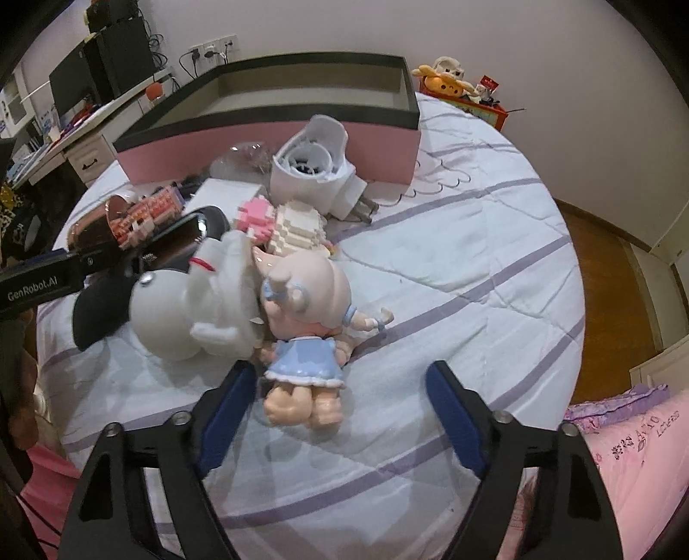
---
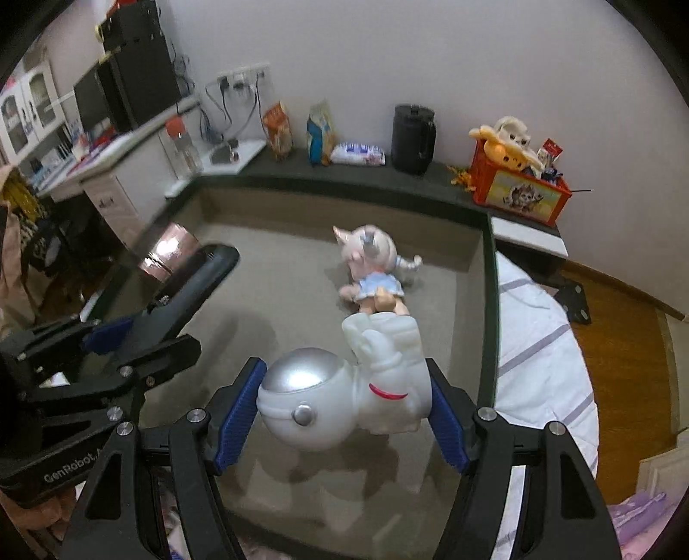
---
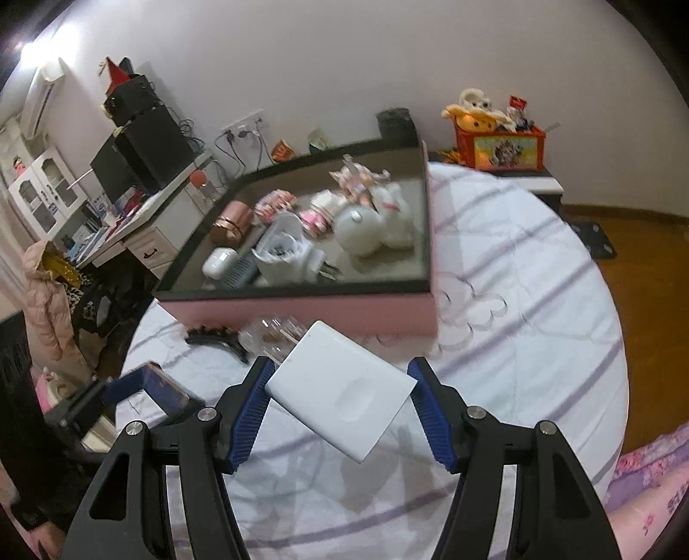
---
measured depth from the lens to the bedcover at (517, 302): 6.4 inches
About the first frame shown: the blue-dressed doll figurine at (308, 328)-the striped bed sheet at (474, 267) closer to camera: The blue-dressed doll figurine
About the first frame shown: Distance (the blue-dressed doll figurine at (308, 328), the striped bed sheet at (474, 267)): 4.1 inches
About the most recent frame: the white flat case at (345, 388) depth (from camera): 3.8 inches
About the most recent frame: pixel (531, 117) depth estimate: 27.4 inches
